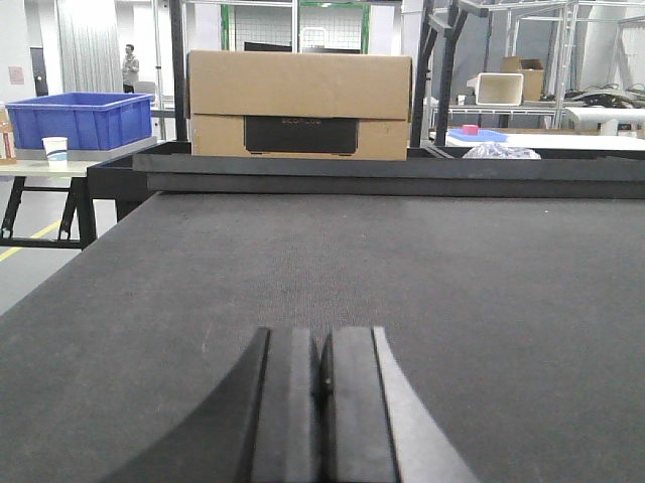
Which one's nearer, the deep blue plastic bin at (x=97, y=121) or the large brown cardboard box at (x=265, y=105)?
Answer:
The large brown cardboard box
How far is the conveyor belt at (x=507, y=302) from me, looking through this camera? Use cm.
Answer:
57 centimetres
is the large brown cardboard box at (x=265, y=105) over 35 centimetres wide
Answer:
Nope
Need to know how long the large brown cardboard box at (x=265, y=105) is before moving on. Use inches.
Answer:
18 inches
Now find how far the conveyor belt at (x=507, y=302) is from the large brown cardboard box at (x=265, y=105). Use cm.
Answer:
63 centimetres
